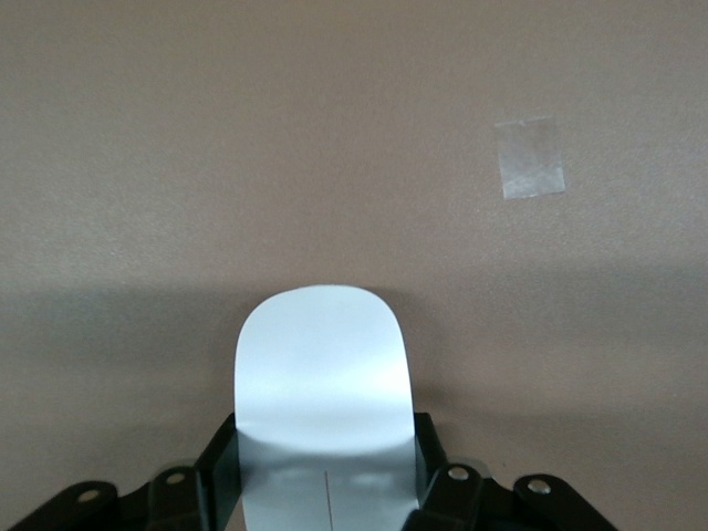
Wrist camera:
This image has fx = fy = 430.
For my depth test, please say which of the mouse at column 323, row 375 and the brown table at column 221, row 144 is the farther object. The brown table
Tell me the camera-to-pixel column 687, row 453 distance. ~164 millimeters
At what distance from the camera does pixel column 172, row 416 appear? ~169 millimeters
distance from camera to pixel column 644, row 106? ~162 millimeters
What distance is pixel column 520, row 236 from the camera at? ~164 millimeters
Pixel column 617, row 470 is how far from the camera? ~165 millimeters
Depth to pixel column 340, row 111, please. ~165 millimeters
